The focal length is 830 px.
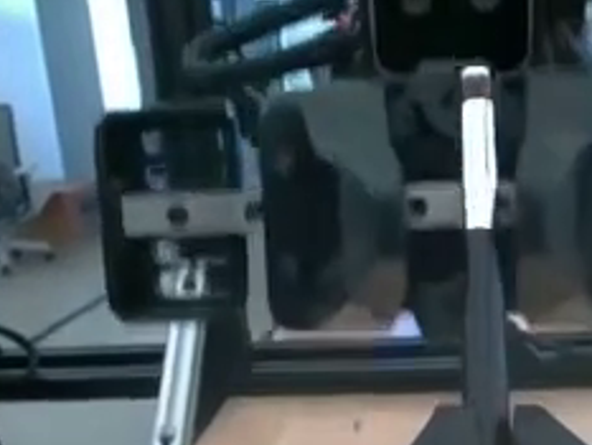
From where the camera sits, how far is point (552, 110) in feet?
0.61

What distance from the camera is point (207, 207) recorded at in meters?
0.23

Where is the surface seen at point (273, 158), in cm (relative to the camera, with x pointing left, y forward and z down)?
(0.5, 19.8, -1.5)

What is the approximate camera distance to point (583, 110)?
18.4cm

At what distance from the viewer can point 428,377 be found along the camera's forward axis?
593 mm

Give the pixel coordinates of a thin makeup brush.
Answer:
(478, 253)

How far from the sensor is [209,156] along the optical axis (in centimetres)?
23.6

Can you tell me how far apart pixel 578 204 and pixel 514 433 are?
3.91 inches

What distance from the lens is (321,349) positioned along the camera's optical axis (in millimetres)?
658

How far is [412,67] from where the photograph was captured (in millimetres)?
229

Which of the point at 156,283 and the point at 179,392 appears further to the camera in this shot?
the point at 179,392

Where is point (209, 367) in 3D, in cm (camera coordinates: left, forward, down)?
(6.2, 61.2, 10.7)

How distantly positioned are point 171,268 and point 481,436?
157 mm

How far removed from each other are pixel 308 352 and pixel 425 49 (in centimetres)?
45.4

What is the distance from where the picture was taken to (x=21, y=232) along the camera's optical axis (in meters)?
4.74

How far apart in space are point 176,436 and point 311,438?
0.09 meters
